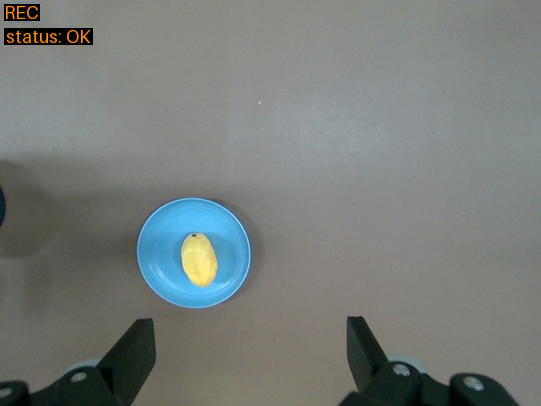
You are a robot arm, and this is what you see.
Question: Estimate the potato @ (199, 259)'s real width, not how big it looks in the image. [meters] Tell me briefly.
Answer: My estimate is 0.056 meters.

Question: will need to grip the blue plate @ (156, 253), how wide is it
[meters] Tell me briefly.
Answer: Looks like 0.198 meters.

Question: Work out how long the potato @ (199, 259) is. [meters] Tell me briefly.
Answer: Approximately 0.091 meters.

